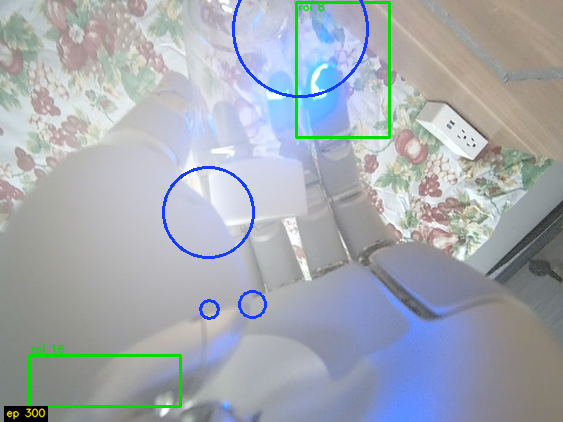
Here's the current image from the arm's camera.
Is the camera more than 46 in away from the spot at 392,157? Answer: No.
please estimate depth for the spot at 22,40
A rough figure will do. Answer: 22 in.
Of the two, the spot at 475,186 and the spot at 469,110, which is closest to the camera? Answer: The spot at 469,110.
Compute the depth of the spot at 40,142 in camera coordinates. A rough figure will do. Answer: 24 in.
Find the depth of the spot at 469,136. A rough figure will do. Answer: 22 in.
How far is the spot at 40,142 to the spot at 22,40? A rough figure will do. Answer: 8 in.
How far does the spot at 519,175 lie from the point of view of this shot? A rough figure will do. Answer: 24 in.
